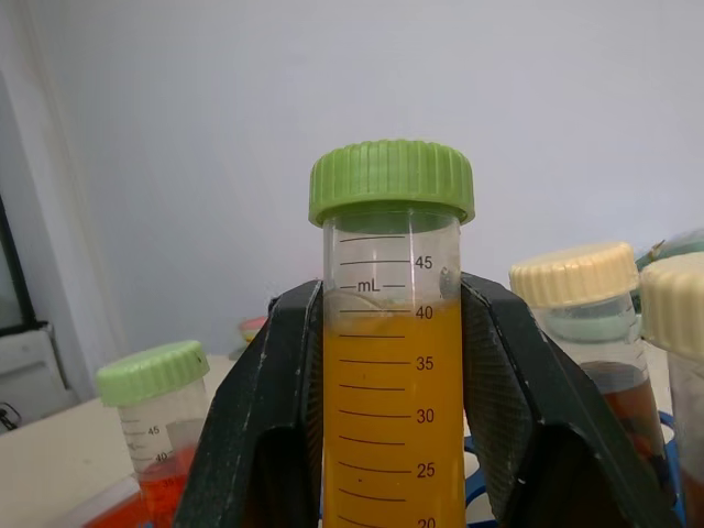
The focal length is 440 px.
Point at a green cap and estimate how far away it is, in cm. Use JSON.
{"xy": [399, 169], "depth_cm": 7.7}
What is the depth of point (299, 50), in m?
0.762
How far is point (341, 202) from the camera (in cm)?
7.9
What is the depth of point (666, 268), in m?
0.074
